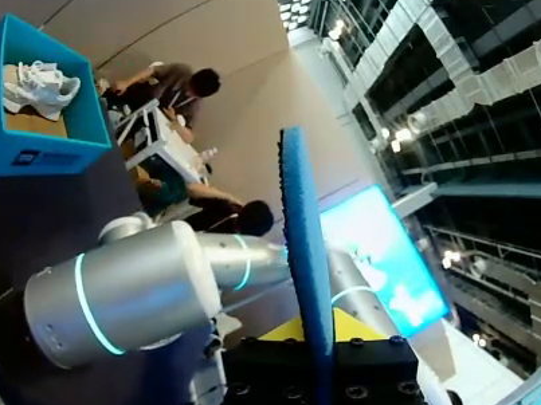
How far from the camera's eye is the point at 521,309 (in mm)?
4901

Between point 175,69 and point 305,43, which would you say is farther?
point 305,43

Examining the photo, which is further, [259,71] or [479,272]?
[479,272]

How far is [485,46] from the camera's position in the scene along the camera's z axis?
3407 millimetres

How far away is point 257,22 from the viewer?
2095 millimetres

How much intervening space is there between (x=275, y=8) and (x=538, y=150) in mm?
5146

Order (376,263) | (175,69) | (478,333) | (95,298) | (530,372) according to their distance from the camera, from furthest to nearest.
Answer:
(478,333) > (530,372) > (175,69) > (376,263) > (95,298)

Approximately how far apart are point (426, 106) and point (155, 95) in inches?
220.29

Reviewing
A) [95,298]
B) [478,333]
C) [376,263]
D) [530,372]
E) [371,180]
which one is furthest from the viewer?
[478,333]

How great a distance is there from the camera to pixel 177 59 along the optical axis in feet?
7.169

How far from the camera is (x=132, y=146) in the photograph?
63.99 inches

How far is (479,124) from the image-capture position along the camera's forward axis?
4730 mm

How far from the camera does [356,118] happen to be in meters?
7.996

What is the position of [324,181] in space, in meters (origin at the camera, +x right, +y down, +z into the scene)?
(0.423, -0.165, 2.221)

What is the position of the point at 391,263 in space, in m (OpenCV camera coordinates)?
(0.757, 0.396, 1.662)

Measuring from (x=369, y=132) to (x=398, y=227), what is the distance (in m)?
6.876

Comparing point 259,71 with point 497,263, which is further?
point 497,263

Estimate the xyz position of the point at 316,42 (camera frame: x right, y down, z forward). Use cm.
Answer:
(121.6, -502.2, 781.8)

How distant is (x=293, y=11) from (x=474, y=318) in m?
10.442

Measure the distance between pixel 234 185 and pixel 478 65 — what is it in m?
4.807

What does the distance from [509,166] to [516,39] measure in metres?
2.839

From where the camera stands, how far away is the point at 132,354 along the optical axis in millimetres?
544

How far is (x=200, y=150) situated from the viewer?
2.283 meters
